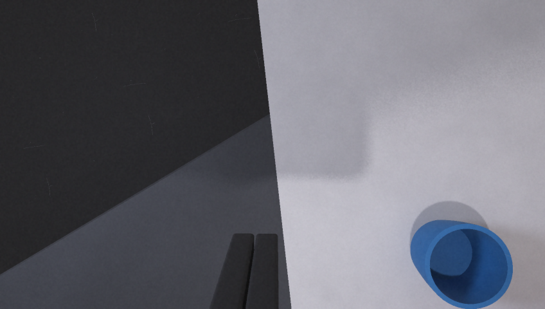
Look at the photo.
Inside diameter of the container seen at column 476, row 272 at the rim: 5.5 cm
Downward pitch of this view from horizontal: 84 deg
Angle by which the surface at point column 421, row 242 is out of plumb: 4 deg
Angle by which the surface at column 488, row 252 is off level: 86 deg
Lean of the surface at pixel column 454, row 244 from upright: 90 deg
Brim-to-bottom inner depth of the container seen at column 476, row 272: 4.8 cm
